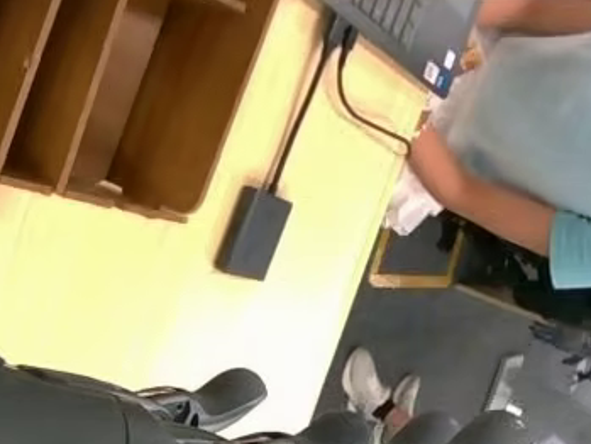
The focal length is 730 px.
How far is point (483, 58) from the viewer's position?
115.2 centimetres

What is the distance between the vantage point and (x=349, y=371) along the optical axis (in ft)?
8.031

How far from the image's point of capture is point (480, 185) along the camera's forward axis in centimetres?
104.6

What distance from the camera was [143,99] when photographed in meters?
0.357

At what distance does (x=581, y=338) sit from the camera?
2.054m

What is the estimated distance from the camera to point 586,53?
1.015 metres

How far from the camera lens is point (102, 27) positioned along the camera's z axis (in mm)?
301

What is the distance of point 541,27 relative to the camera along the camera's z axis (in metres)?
1.126
